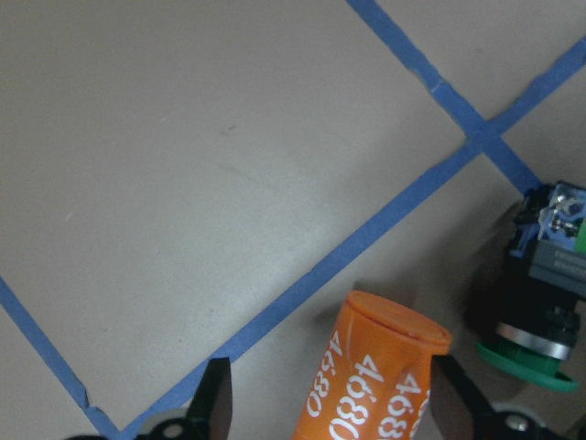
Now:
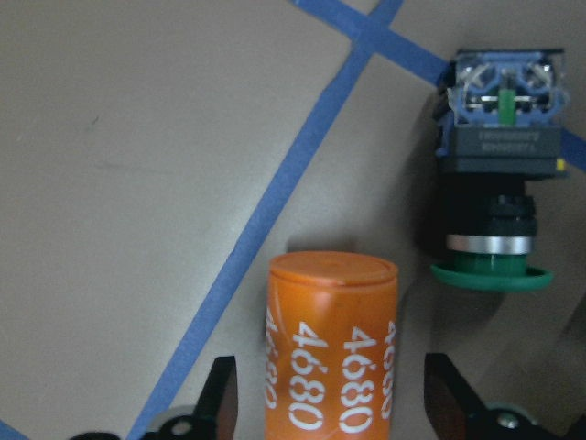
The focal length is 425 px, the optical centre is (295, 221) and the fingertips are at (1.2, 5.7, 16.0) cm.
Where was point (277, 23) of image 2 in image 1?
[410, 102]
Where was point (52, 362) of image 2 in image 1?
[119, 313]
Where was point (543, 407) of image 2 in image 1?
out of view
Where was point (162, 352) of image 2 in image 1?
[218, 336]
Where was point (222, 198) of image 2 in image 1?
[315, 226]
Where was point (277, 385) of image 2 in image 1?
[326, 399]
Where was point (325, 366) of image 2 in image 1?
[375, 397]
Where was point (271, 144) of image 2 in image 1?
[371, 196]
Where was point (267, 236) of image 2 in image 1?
[342, 270]
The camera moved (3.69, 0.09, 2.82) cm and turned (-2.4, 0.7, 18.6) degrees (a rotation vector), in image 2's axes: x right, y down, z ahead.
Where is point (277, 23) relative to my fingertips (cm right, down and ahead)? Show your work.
In image 1: (410, 102)
Lens distortion: small
Corrected for the turn = (410, 102) rotated by (2.4, -0.7, -18.6) degrees = (359, 53)
Shift in x = 359 − 277 = 82 px
Pixels from centre = 359 − 295 = 64 px
Depth = (focal length × move right − pixels from centre × move ahead) ÷ shift = (425 × 3.69 − 64 × 2.82) ÷ 82 = (1568.25 − 180.48) ÷ 82 = 1387.77 ÷ 82 = 16.9 cm
Right of the camera = (x − centre x) × depth ÷ focal length = (277 − 295) × 16.9 ÷ 425 = -0.7 cm
Down from the camera = (y − centre y) × depth ÷ focal length = (23 − 221) × 16.9 ÷ 425 = -7.9 cm
From the fingertips = (right, down, depth) − fingertips = (-0.7, -7.9, 16.9) − (1.2, 5.7, 16.0) = (-1.9, -13.6, 0.9) cm
If I closed now, would that point be between the fingertips? no
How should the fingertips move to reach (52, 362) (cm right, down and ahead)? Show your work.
In image 1: (119, 313)
Lens distortion: small
Corrected for the turn = (119, 313) rotated by (2.4, -0.7, -18.6) degrees = (150, 347)
Shift in x = 150 − 52 = 98 px
Pixels from centre = 150 − 295 = -145 px
Depth = (focal length × move right − pixels from centre × move ahead) ÷ shift = (425 × 3.69 − (-145) × 2.82) ÷ 98 = (1568.25 − (-408.9)) ÷ 98 = 1977.15 ÷ 98 = 20.2 cm
Right of the camera = (x − centre x) × depth ÷ focal length = (52 − 295) × 20.2 ÷ 425 = -11.5 cm
Down from the camera = (y − centre y) × depth ÷ focal length = (362 − 221) × 20.2 ÷ 425 = 6.7 cm
From the fingertips = (right, down, depth) − fingertips = (-11.5, 6.7, 20.2) − (1.2, 5.7, 16.0) = (-12.7, 1.0, 4.2) cm
If I closed now, would that point be between the fingertips? no
